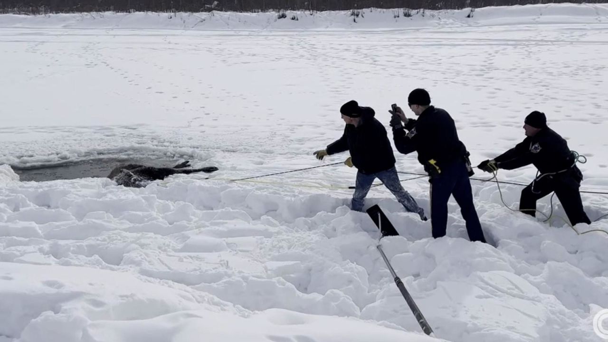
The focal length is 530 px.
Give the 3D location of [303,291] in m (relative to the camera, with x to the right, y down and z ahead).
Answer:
(0.00, 1.09, 4.73)

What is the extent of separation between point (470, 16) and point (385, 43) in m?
6.78

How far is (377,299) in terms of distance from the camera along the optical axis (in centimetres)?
448

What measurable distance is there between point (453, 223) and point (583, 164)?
10.2ft

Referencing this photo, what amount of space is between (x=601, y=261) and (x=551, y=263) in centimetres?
57

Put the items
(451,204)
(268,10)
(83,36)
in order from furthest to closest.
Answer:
(268,10) → (83,36) → (451,204)

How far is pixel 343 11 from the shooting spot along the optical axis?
25156 mm

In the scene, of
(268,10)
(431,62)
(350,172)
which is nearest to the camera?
(350,172)

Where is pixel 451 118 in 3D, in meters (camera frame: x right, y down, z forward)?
(1.43, -0.51, 5.11)

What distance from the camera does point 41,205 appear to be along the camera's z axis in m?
6.43

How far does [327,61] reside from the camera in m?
16.7

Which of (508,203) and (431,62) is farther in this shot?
(431,62)

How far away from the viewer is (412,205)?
19.3 feet

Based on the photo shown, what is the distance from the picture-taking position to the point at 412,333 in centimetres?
370

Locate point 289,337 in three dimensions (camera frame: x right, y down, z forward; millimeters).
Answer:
(-91, 1089, 3426)

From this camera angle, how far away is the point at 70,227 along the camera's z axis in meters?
5.68

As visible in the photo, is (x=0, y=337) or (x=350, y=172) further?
(x=350, y=172)

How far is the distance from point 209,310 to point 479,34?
19311 millimetres

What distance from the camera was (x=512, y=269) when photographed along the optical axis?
476 centimetres

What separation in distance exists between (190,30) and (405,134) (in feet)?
68.3

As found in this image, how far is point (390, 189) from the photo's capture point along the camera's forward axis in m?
5.79

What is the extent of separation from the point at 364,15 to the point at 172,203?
2030cm

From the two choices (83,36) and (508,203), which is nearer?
(508,203)
